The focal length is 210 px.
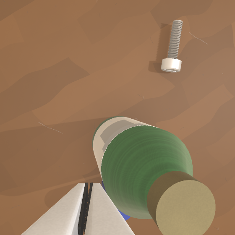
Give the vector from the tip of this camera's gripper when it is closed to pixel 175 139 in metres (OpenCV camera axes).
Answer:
(0.052, -0.016, 0.053)

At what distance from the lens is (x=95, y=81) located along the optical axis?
0.829 feet

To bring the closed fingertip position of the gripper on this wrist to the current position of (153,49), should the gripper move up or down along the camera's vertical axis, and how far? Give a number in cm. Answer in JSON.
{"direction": "up", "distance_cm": 11.5}

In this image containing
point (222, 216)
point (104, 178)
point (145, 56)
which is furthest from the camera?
point (222, 216)

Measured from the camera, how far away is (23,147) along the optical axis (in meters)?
0.24

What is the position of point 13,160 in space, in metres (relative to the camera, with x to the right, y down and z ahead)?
(-0.117, 0.049, 0.243)

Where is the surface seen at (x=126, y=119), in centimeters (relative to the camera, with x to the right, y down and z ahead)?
(0.9, 0.2, 21.4)

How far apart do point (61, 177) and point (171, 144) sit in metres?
0.16

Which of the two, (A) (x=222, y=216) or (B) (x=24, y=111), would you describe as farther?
(A) (x=222, y=216)

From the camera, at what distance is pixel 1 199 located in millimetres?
244

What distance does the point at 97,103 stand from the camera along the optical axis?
25.5 centimetres

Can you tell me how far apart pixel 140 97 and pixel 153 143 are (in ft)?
0.45

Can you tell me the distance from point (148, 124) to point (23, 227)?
0.631 feet

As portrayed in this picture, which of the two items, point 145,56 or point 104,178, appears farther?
point 145,56

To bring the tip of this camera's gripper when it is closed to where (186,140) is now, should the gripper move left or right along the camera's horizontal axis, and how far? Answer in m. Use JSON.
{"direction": "right", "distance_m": 0.103}

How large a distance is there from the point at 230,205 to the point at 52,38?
320 millimetres

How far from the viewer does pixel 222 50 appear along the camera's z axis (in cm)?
28.0

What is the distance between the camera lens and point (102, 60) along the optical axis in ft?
0.83

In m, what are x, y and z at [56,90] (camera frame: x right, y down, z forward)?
(-0.070, -0.031, 0.245)

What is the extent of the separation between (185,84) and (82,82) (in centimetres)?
13.0

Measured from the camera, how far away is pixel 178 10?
264mm

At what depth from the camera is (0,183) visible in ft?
0.79

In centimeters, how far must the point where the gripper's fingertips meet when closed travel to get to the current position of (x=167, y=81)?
20.7

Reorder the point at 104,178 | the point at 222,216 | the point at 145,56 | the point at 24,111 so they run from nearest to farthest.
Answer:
the point at 104,178 → the point at 24,111 → the point at 145,56 → the point at 222,216

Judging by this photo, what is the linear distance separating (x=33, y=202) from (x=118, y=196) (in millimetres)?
160

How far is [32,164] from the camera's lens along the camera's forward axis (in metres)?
0.25
